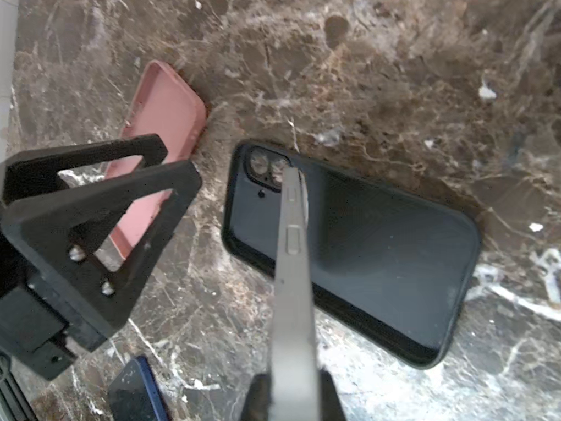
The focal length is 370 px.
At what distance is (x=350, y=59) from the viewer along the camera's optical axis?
0.19 meters

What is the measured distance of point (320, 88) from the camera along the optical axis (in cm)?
20.5

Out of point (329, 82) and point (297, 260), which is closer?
point (297, 260)

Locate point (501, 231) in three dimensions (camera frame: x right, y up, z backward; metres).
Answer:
(0.095, -0.008, -0.157)

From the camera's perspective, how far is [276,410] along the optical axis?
7.3 cm

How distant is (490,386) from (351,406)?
0.248 ft

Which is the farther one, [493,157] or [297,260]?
[493,157]

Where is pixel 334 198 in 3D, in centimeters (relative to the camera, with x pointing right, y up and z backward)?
(3.1, 0.7, -20.4)

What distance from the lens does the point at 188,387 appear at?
29.8cm

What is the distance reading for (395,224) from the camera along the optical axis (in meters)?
0.18

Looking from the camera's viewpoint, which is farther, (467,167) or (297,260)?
(467,167)

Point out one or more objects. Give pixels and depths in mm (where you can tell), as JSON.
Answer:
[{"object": "black case", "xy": [382, 250], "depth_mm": 189}, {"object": "phone", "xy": [293, 266]}]

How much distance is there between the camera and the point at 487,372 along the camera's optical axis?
165 mm

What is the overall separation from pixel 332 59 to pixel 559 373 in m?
0.17

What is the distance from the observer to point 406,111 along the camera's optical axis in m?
0.18

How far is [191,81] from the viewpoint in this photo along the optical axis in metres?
0.27

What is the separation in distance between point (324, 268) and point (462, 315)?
0.241 feet

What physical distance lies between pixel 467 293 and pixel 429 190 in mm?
47
